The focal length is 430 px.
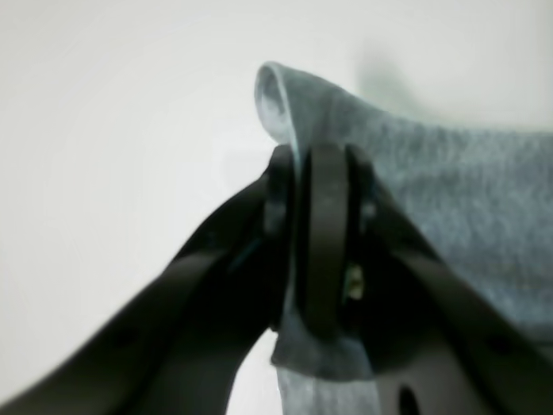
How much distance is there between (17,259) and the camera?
0.646 feet

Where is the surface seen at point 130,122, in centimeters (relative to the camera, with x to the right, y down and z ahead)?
(-6.4, -3.8, 19.8)

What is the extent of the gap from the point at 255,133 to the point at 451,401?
0.142 meters

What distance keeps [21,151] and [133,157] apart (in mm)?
56

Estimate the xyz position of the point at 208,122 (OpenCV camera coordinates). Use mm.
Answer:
(-29, -37, 190)

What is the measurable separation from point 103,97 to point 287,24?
9.0 cm

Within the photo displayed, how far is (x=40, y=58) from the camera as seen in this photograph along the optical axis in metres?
0.216

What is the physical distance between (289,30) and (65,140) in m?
0.112

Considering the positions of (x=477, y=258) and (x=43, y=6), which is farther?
(x=43, y=6)

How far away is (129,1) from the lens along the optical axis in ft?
0.701

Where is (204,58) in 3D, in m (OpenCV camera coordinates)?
(-0.032, -0.067, 0.197)

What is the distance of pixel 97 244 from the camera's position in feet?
0.621

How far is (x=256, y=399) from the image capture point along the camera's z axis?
16.3 cm

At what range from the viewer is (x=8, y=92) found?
217 millimetres

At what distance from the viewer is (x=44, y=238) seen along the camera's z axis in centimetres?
19.5

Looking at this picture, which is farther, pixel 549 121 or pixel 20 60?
pixel 20 60

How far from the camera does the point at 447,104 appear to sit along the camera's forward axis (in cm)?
17.0

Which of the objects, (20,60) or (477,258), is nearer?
(477,258)

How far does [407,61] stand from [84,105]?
0.478ft

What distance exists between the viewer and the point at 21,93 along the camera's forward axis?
0.215m

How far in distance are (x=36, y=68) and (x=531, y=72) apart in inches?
8.82
